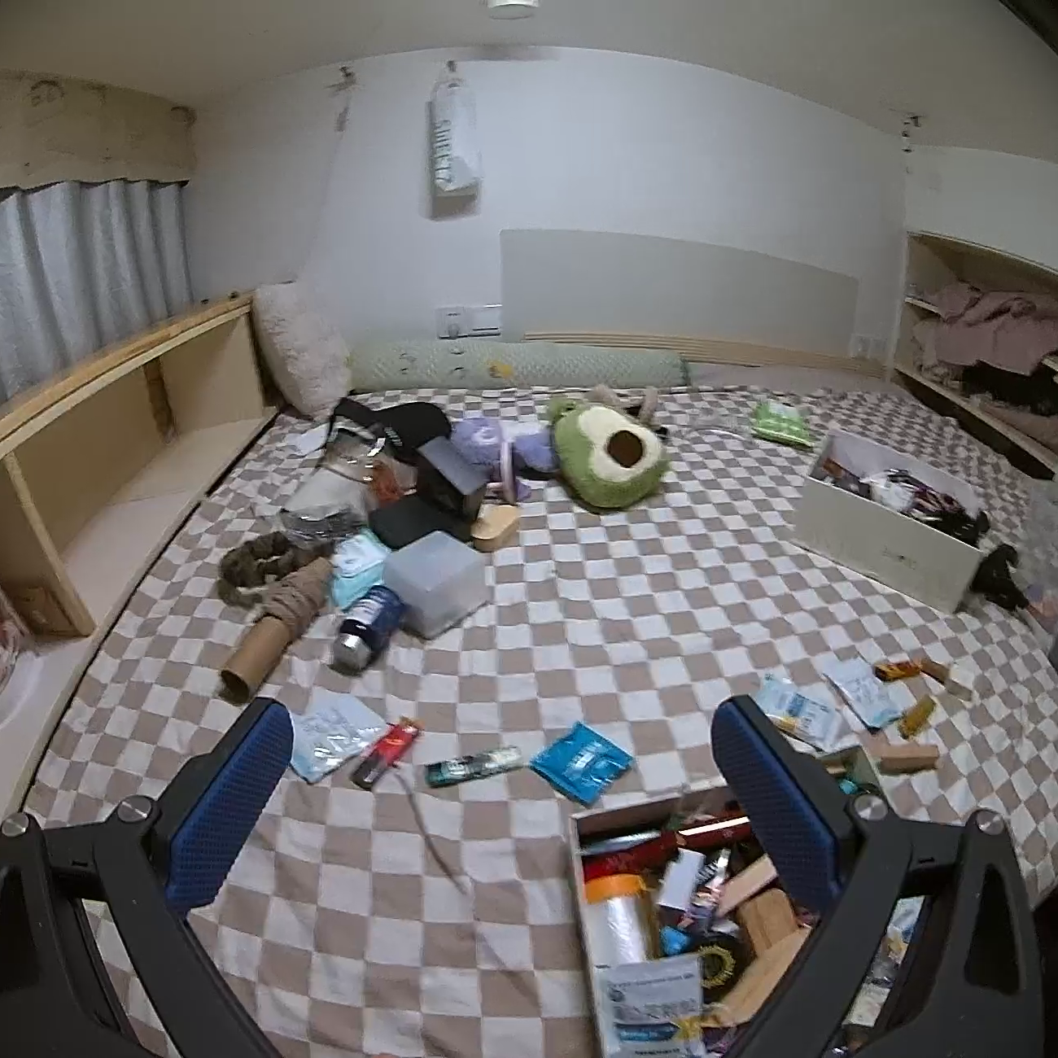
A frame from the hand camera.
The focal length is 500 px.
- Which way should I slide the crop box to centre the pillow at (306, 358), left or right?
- Left.
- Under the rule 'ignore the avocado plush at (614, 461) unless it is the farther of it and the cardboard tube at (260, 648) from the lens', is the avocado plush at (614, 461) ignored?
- No.
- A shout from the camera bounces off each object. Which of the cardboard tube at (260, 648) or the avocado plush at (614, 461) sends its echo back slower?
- The avocado plush.
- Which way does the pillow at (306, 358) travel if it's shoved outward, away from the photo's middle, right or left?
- Left.
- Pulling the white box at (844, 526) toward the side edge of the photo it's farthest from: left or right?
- Left.
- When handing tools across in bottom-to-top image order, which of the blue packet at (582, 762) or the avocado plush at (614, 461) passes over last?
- The avocado plush.
